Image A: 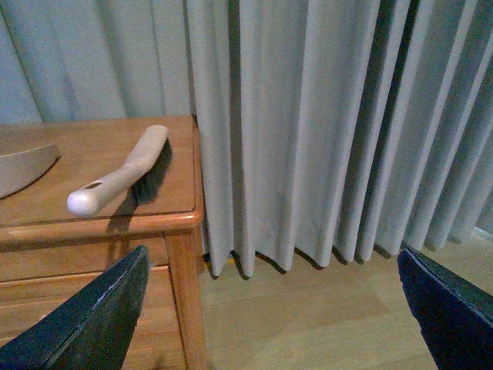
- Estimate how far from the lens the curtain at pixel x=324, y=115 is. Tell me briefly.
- About 75.1 centimeters from the camera.
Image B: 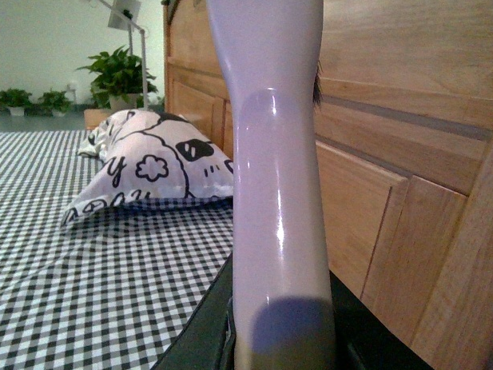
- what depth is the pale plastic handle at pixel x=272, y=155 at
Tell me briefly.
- 8.3 centimeters from the camera.
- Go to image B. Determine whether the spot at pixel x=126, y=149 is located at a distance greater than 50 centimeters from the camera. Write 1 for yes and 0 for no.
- 1
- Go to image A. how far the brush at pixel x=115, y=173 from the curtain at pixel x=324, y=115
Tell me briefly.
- It comes to 57.1 centimeters.
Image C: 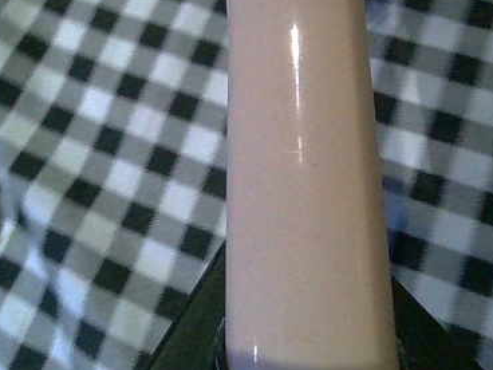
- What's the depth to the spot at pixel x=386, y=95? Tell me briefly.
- Roughly 17.3 centimeters from the viewpoint.
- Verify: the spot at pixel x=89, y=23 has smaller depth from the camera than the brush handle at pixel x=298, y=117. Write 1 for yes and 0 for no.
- 0
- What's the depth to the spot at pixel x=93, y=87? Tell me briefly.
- The depth is 18.9 centimeters.
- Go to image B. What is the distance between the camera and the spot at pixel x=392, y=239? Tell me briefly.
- 39.5 centimeters.
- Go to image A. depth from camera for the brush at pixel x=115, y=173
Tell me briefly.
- Estimated at 31.2 centimeters.
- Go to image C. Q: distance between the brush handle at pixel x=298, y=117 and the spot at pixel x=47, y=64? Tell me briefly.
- I'd say 14.5 centimeters.
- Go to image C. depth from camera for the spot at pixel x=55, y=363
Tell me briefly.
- Close to 17.7 centimeters.
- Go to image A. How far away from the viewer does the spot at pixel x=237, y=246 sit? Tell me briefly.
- Somewhere near 94.7 centimeters.
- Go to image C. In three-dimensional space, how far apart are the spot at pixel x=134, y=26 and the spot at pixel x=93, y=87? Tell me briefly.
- Estimated: 2.7 centimeters.
